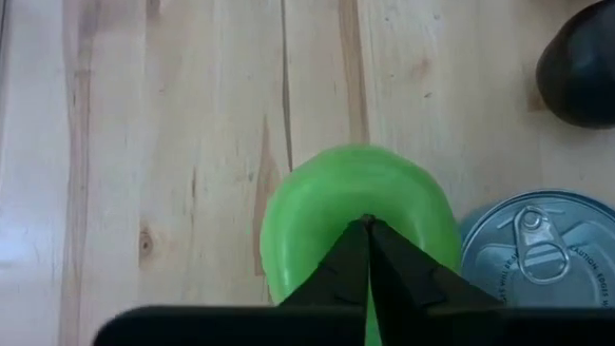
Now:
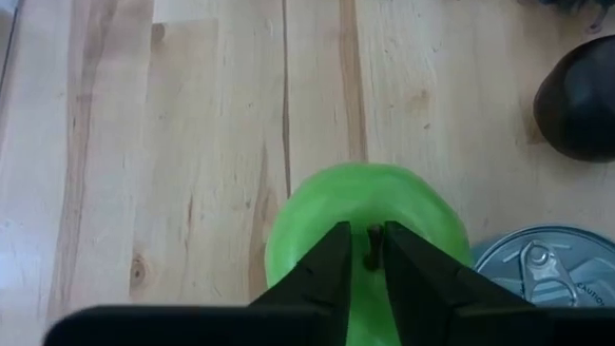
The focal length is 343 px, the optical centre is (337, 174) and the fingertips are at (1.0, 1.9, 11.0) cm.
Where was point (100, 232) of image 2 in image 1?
[107, 207]
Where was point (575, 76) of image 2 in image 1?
[579, 41]
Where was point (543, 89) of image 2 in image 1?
[547, 55]
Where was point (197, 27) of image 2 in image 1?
out of view
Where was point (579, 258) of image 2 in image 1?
[572, 222]
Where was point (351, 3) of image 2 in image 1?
out of view
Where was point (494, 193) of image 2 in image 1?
[492, 161]
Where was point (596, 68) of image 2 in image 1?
[602, 31]
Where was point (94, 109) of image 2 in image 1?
[93, 84]
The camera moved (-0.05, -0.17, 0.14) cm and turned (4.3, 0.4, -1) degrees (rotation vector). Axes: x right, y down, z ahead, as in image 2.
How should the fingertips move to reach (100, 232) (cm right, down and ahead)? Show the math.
Match in image 1: (107, 207)
Lens distortion: small
Corrected for the turn = (107, 207) rotated by (-4.3, -0.4, 1) degrees = (100, 229)
Disparity in y = 229 − 232 = -3 px, too small to triangulate
Depth by eye ≈ 18.7 cm
Right of the camera ≈ -13.1 cm
Down from the camera ≈ 3.2 cm
Offset = (right, down, depth) − fingertips = (-13.1, 3.2, 18.7) − (1.0, 1.9, 11.0) = (-14.1, 1.3, 7.7) cm
Between the fingers? no
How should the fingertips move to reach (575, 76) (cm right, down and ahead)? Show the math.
Match in image 1: (579, 41)
Lens distortion: small
Corrected for the turn = (579, 41) rotated by (-4.3, -0.4, 1) degrees = (571, 74)
Disparity in x = 571 − 575 = -4 px, too small to triangulate
Depth by eye ≈ 14.9 cm
Right of the camera ≈ 10.5 cm
Down from the camera ≈ -4.3 cm
Offset = (right, down, depth) − fingertips = (10.5, -4.3, 14.9) − (1.0, 1.9, 11.0) = (9.5, -6.2, 3.9) cm
Between the fingers? no
